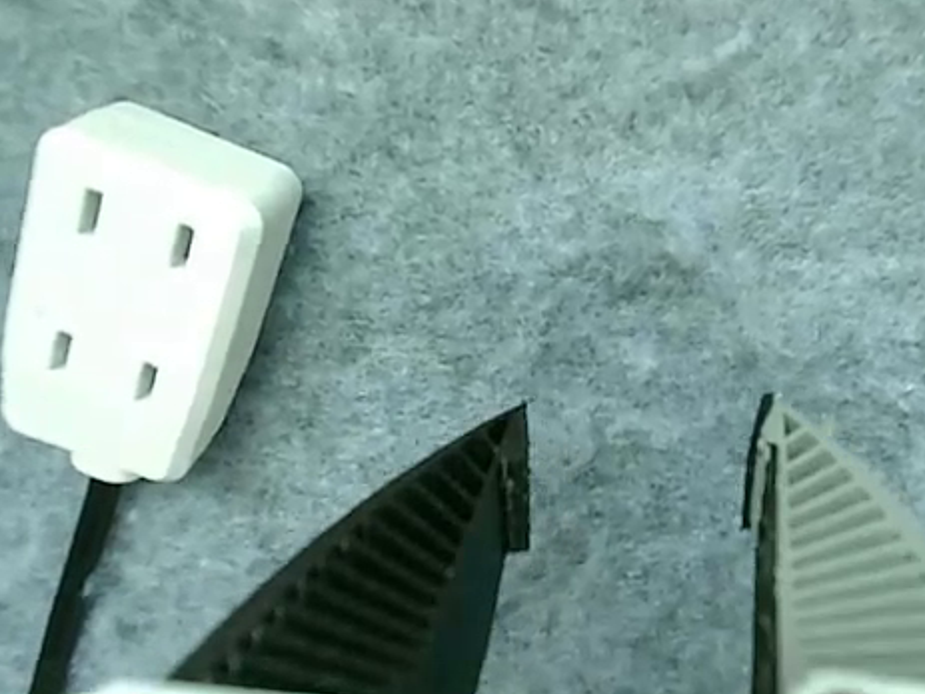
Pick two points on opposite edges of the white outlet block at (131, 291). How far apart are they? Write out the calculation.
Real size ~ 5.8 cm
Edge pixels: (76, 469), (184, 123)
Size in the image = sqrt((184 - 76)**2 + (469 - 123)**2) = 362 px
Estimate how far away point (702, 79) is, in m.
0.134
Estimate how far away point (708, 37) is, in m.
0.132
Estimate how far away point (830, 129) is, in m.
0.136
